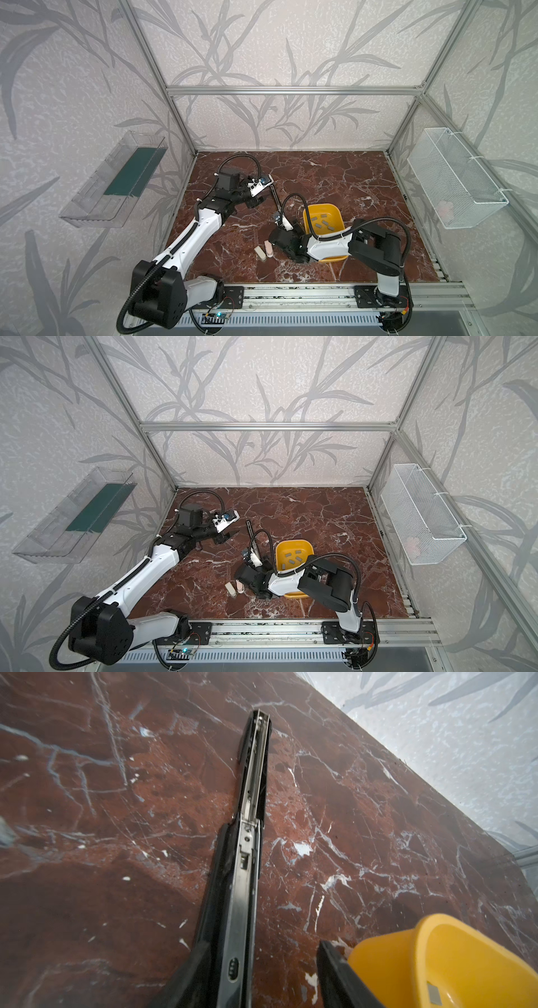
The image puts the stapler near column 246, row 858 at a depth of 0.124 meters.
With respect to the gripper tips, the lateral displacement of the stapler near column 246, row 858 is 0.009 meters to the left.
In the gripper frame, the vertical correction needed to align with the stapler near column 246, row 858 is 0.022 meters up.
